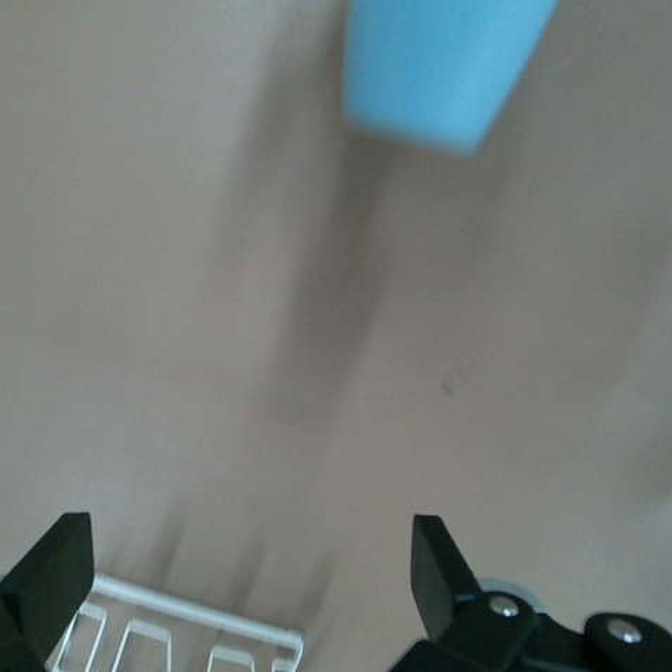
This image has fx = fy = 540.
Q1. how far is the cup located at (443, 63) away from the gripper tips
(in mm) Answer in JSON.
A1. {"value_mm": 249}

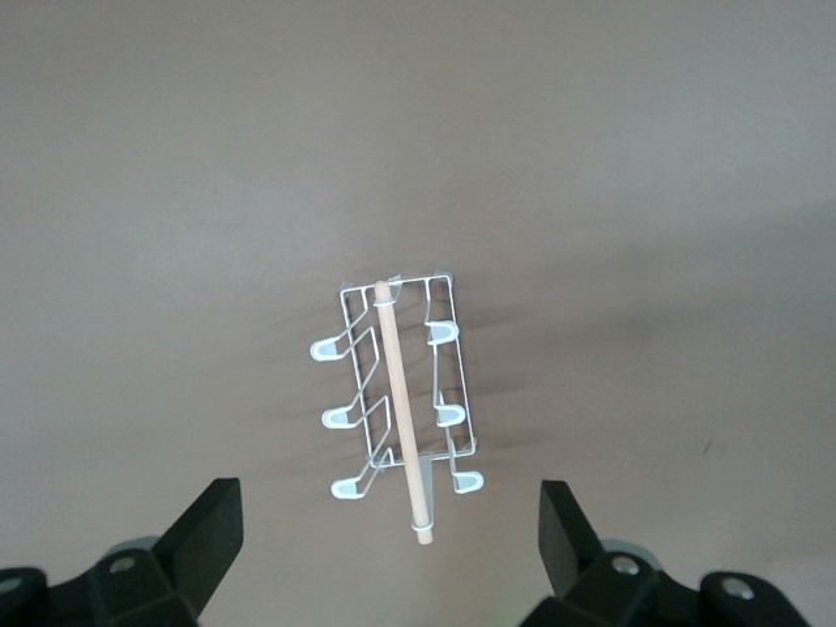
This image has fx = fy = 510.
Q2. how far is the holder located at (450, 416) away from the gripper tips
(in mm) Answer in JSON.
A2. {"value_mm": 309}

